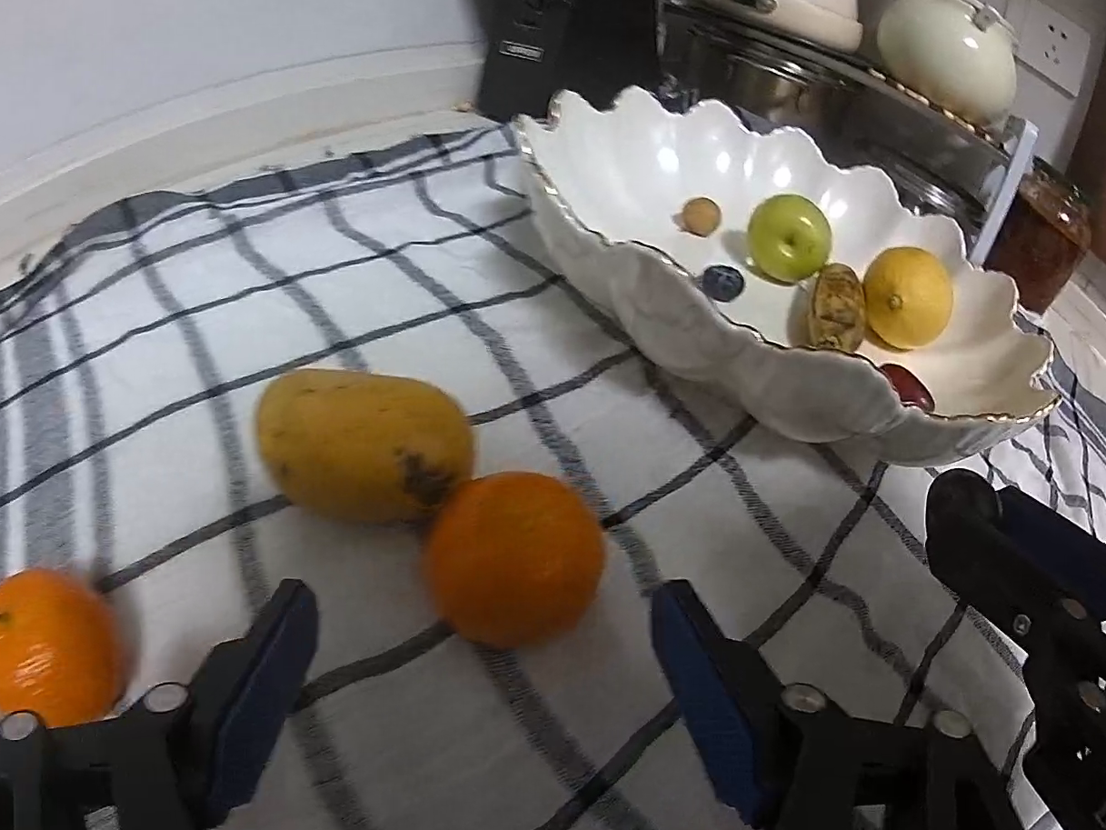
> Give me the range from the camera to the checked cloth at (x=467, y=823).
113 mm
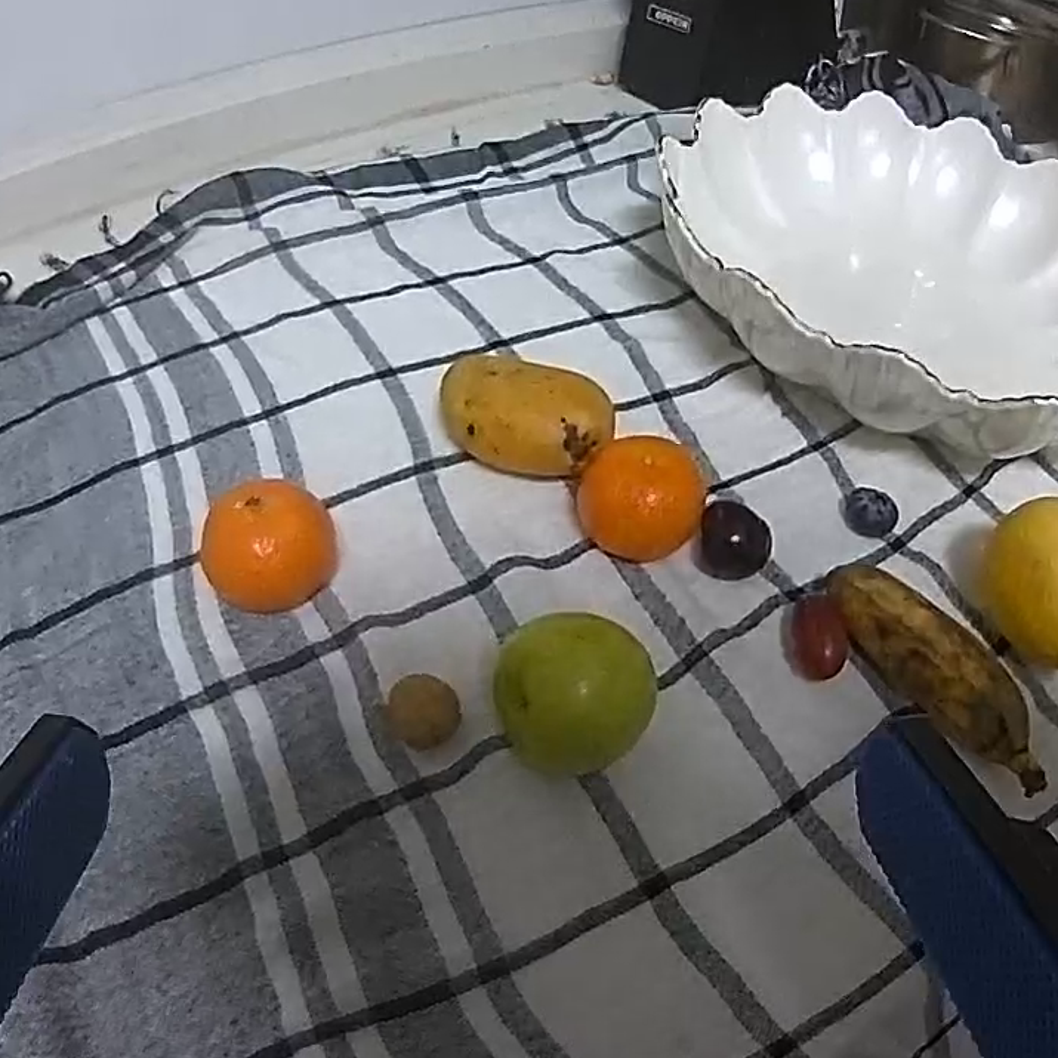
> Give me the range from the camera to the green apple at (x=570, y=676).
248 mm
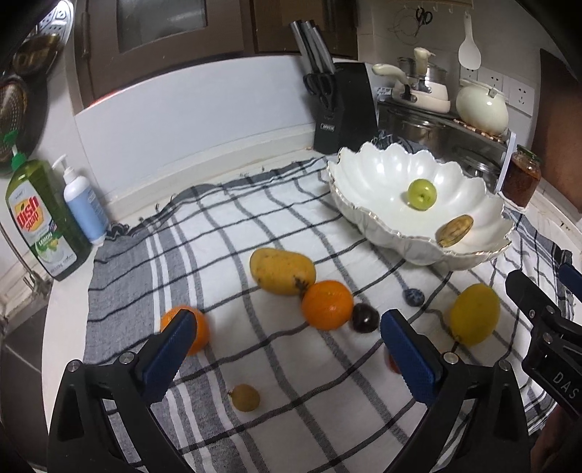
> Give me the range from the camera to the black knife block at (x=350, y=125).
432 mm
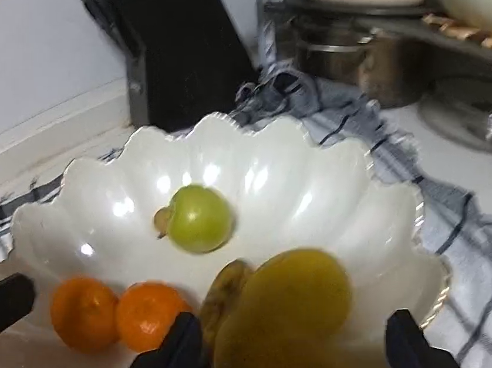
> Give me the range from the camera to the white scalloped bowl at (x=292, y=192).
277 mm
